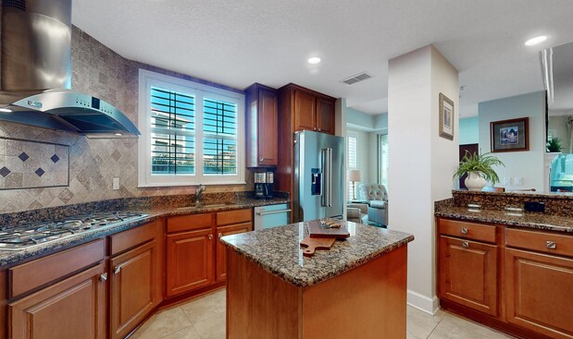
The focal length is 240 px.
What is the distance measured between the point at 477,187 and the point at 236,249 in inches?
105

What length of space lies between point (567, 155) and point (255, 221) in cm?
497

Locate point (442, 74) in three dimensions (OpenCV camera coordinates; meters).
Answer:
(1.59, -0.97, 2.47)

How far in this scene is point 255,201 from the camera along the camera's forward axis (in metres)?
3.03

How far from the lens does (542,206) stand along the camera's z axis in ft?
7.10

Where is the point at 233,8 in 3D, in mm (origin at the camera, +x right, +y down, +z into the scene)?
(-391, -1187, 1760)

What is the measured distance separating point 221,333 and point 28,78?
2.20 meters

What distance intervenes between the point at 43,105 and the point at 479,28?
121 inches

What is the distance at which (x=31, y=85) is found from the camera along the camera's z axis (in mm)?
1444

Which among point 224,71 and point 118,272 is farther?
point 224,71

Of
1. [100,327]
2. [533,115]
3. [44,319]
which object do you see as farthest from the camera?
[533,115]

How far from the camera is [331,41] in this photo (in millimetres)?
2203

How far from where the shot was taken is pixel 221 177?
3235 mm

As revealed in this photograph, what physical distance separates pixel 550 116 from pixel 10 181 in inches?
337

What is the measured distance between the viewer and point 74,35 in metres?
1.94

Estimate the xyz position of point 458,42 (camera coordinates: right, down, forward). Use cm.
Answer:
(158, -117, 223)

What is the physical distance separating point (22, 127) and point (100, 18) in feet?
3.25

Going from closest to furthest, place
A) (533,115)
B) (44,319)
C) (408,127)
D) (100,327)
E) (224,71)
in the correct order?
(44,319), (100,327), (408,127), (224,71), (533,115)

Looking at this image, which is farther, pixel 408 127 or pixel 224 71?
pixel 224 71

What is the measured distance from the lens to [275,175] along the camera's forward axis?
11.8 feet

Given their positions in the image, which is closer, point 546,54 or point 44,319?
point 44,319

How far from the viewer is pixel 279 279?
0.97m

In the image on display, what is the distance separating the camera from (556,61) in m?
2.83
